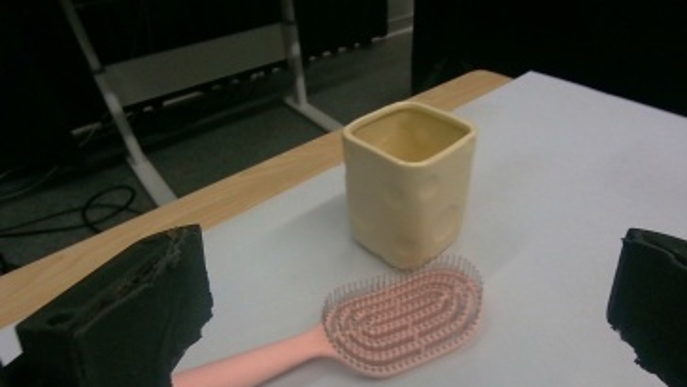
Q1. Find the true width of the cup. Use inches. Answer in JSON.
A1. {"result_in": 3.8}

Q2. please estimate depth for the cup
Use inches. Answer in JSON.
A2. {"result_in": 14.1}

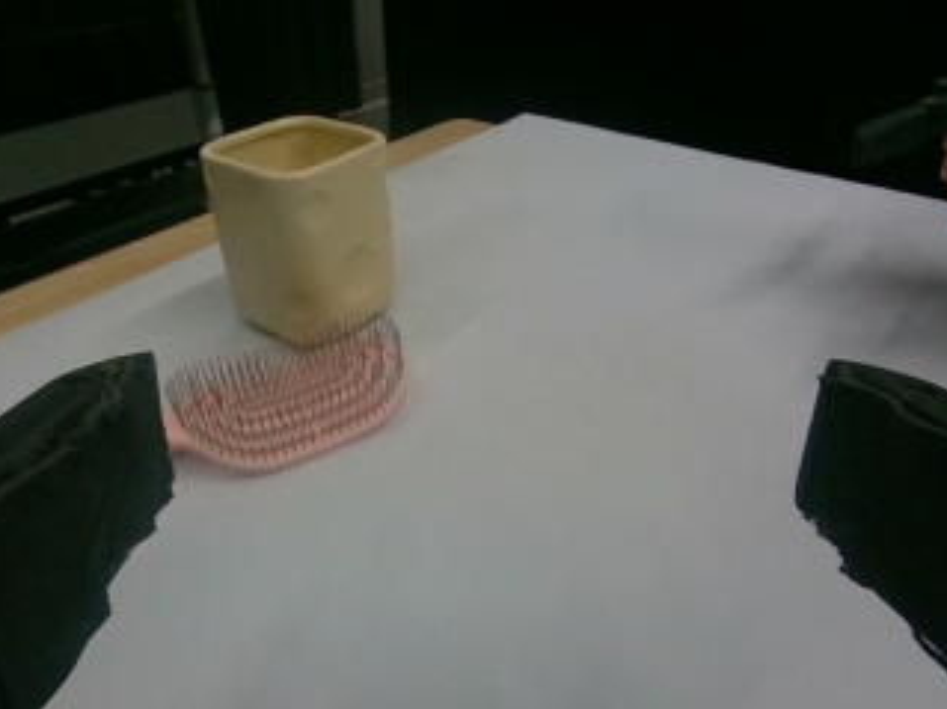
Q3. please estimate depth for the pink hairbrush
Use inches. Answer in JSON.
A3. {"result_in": 12.9}

